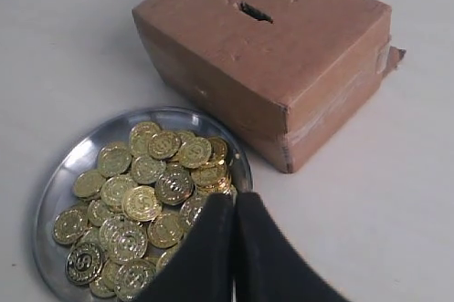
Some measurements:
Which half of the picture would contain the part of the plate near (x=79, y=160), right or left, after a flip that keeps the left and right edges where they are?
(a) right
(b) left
b
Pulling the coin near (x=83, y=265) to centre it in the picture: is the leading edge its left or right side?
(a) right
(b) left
a
